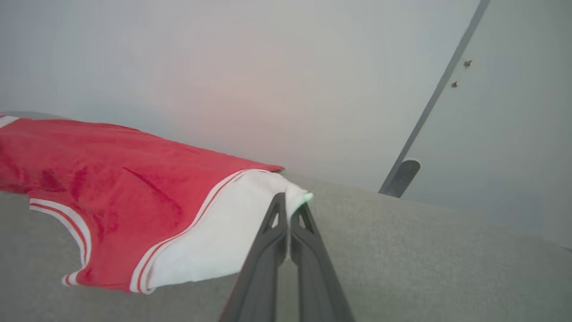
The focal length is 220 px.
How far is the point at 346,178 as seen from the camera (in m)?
0.52

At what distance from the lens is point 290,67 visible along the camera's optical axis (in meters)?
0.38

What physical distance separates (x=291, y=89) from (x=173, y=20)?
0.24 meters

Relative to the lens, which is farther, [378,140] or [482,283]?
[378,140]

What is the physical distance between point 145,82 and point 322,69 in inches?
14.33

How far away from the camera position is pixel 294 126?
46.5 centimetres

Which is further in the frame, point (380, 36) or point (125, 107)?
point (125, 107)

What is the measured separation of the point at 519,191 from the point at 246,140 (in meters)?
0.63

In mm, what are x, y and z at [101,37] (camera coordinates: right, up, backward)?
(-362, 275, -415)

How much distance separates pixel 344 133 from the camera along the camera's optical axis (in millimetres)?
443

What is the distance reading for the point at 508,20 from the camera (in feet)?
0.98

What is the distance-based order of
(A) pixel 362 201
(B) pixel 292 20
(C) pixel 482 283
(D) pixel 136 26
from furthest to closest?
(D) pixel 136 26
(B) pixel 292 20
(A) pixel 362 201
(C) pixel 482 283

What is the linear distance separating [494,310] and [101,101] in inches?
28.13

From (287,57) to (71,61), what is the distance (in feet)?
1.51

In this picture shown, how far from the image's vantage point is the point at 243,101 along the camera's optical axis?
0.45 meters

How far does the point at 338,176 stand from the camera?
20.66 inches

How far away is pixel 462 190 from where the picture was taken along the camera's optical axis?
1.733ft

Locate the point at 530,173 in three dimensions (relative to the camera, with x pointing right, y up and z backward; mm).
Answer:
(518, 9, -446)

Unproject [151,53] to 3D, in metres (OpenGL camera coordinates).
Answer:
(-0.264, 0.244, -0.425)

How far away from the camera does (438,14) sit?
11.08 inches

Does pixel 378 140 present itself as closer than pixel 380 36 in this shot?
No

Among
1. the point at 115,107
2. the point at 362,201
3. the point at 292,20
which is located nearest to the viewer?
the point at 362,201

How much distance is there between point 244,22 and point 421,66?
285 mm
